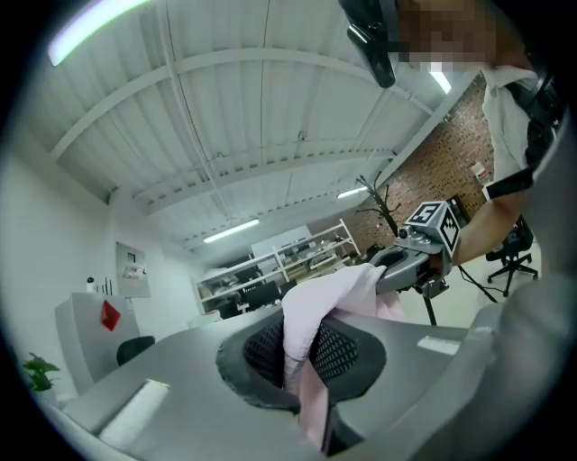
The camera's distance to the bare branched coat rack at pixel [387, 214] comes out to 3.0 ft.
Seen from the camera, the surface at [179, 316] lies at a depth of 5.0 ft.
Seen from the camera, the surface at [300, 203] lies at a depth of 12.1 ft.
